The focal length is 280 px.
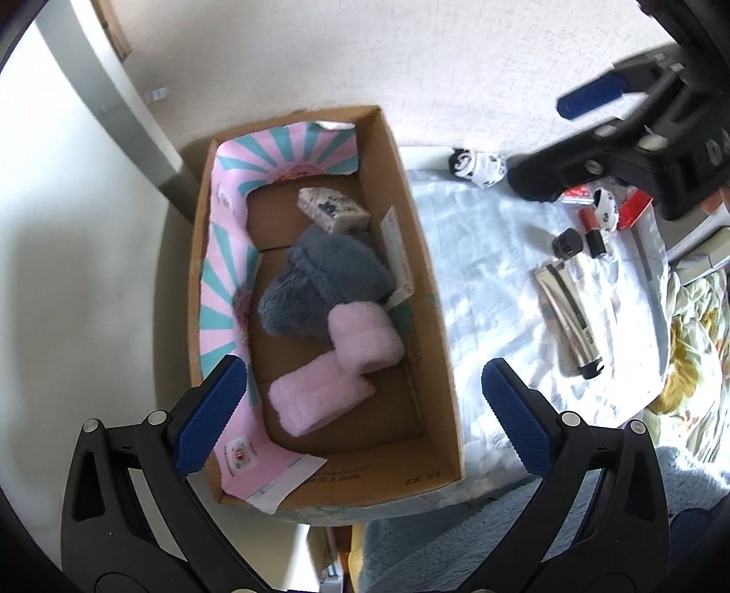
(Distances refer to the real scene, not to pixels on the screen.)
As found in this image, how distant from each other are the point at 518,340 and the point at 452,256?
0.388ft

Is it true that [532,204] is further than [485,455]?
Yes

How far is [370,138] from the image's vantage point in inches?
9.72

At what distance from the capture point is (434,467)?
0.17m

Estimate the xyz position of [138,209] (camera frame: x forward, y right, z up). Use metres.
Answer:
(0.176, -0.193, 0.069)

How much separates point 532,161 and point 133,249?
1.401 ft

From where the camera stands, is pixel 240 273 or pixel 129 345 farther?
pixel 240 273

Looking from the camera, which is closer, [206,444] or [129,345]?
[206,444]

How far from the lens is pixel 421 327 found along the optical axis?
0.20 metres

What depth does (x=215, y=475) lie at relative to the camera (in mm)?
155

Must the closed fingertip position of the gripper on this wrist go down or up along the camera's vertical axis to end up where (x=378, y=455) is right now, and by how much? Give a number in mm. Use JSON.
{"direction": "down", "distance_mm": 111}

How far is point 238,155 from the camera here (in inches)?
9.54

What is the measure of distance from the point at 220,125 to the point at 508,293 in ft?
1.17

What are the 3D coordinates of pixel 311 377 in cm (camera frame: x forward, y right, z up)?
(23.1, -4.4, -7.5)

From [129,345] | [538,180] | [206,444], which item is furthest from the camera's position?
[538,180]

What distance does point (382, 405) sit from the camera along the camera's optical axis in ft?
0.81

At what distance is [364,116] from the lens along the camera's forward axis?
0.757 feet

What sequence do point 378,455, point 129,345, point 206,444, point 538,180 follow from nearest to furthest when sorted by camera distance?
1. point 206,444
2. point 129,345
3. point 378,455
4. point 538,180

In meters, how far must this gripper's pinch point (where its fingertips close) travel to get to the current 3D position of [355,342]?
0.08

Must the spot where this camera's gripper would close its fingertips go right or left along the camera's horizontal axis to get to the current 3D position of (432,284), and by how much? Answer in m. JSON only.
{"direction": "right", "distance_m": 0.046}

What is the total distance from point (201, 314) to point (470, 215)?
0.30m

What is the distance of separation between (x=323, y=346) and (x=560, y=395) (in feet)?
0.90

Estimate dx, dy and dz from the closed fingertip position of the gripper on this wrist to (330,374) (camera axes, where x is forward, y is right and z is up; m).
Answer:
(0.101, -0.028, -0.038)

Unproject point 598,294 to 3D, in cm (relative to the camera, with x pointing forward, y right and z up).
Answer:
(28.1, 31.8, -0.7)

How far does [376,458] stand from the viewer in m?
0.21

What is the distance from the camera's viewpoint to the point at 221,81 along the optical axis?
0.17 meters

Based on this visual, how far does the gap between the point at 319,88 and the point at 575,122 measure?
11.32 inches
